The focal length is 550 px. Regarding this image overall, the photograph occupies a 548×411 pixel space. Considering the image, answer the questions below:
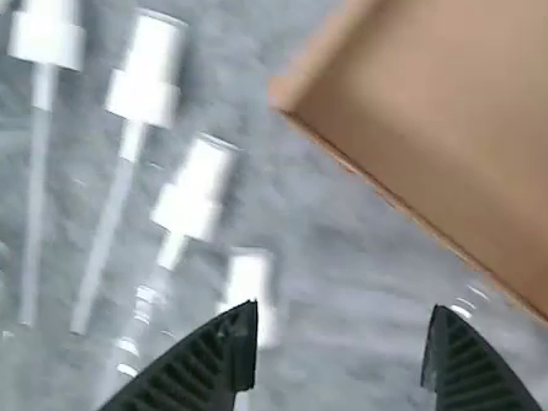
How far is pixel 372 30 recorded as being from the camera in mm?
231

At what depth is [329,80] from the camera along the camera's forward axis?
0.237m

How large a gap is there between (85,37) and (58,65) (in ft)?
0.052

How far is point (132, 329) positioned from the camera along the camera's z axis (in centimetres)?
25.3

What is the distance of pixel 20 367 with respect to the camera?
26.2 centimetres

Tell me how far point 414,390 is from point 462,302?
4.8cm

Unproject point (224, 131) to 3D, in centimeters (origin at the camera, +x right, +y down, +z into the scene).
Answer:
(-2.0, -3.1, 23.4)

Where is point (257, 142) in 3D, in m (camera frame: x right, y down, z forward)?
(-0.007, -0.026, 0.234)

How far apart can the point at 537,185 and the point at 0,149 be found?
230 mm

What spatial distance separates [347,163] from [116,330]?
5.04 inches

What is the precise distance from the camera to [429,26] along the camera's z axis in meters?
0.232

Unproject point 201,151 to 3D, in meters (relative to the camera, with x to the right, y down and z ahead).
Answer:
(-0.030, -0.022, 0.236)

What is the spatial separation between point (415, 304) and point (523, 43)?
0.396 ft

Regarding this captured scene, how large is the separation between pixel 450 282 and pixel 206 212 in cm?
11.1

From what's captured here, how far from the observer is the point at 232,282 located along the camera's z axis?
24.7 cm

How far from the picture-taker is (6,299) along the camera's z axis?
0.255 m

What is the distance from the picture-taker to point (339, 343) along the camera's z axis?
0.249m

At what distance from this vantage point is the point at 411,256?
23.9 cm
